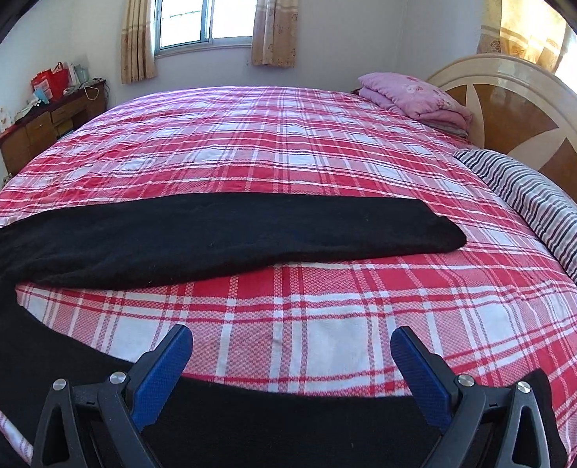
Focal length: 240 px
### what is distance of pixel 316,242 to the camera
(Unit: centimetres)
24.2 centimetres

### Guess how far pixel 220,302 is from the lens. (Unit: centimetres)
18.8 centimetres

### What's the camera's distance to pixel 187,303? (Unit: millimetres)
186 millimetres

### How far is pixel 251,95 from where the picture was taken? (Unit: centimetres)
92.4 centimetres

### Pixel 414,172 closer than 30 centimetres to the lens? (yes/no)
No

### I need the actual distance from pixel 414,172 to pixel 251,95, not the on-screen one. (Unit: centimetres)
79.7 centimetres

